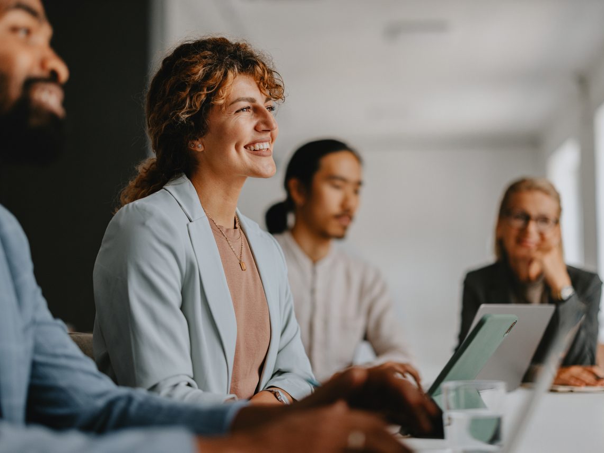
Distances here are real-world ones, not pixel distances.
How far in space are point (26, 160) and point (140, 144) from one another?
2916 mm

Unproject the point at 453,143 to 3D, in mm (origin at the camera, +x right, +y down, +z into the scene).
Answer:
(2418, -1323, 11165)

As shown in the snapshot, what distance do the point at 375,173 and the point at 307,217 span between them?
8.60m

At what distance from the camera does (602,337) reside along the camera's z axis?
25.3 ft

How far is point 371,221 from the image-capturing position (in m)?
11.5

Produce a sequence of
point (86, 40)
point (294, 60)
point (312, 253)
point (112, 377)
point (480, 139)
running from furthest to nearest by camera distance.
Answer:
point (480, 139), point (294, 60), point (86, 40), point (312, 253), point (112, 377)

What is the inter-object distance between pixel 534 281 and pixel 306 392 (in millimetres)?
1250

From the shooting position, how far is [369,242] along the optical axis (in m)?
11.6

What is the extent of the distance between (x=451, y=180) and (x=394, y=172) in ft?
3.04

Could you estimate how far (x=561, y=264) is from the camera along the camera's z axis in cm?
243

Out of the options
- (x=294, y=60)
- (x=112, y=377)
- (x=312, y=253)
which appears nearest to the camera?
(x=112, y=377)

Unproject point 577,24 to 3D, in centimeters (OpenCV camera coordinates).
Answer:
(240, -176, 608)

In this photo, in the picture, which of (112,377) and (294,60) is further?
(294,60)

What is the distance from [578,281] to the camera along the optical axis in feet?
8.00

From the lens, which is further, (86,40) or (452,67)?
(452,67)

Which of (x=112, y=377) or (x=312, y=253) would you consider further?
(x=312, y=253)

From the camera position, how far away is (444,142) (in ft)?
36.5

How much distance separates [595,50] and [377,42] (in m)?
2.15

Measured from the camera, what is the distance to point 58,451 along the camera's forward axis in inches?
26.3

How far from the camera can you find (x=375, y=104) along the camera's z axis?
29.3 ft

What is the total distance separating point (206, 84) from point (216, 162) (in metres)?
0.17

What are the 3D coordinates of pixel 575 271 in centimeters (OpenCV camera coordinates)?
(97, 16, 247)

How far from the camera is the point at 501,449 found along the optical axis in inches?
33.5
